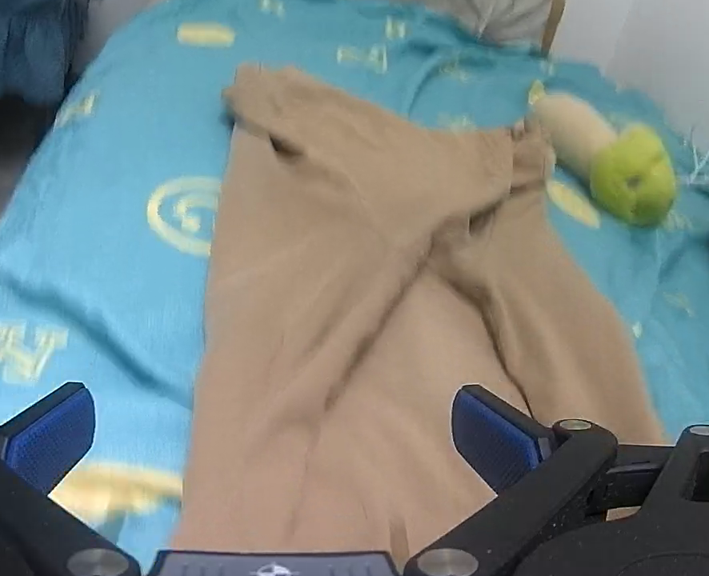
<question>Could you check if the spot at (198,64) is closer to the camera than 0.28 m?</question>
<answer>no</answer>
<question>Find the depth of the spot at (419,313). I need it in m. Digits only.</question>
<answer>0.333</answer>
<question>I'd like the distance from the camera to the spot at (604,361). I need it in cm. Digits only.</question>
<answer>32.5</answer>
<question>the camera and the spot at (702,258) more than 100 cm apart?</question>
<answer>no</answer>
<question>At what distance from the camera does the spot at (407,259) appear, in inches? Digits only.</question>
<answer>13.5</answer>
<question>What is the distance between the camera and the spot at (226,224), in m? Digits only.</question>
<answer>0.343</answer>
